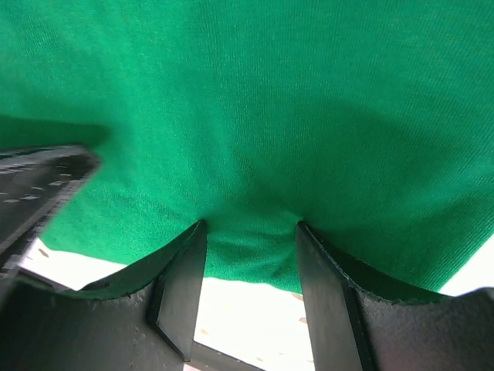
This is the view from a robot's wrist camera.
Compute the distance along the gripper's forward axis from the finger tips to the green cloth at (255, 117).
0.8cm

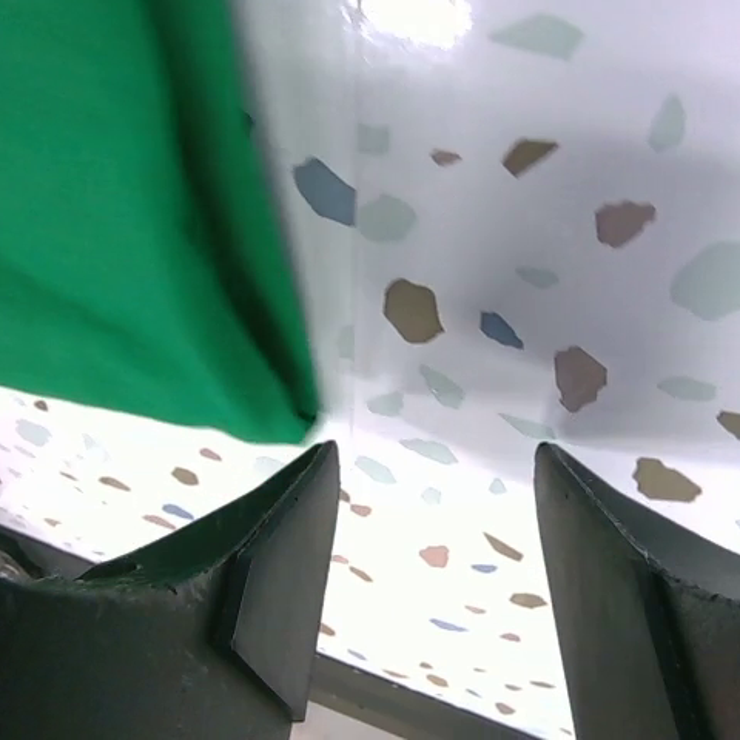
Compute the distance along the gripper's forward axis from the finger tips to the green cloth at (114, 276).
3.3cm

